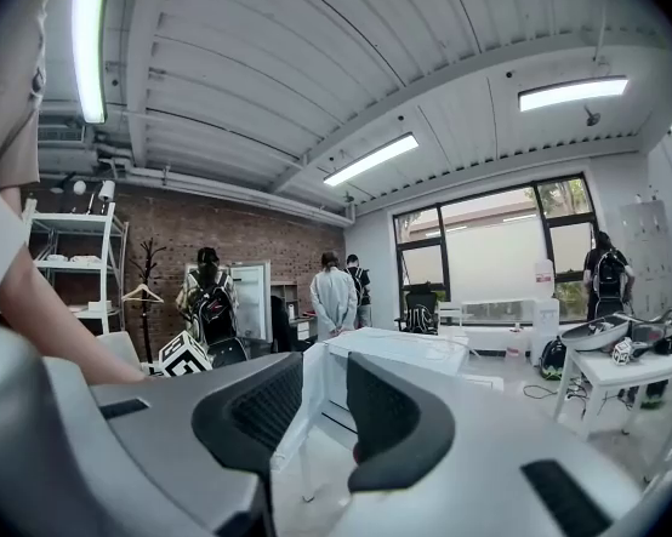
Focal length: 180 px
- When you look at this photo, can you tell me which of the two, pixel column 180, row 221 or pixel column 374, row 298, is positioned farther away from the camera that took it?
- pixel column 374, row 298
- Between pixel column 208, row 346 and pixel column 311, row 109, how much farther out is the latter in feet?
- ~1.0 ft
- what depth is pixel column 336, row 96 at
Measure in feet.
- ~4.3 ft
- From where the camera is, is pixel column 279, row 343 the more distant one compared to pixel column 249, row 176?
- no
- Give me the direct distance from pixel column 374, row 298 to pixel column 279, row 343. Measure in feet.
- ~7.8 ft
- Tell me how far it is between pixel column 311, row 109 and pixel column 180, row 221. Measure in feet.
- ~7.1 ft
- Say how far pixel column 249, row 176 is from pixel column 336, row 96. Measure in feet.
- ~5.9 ft
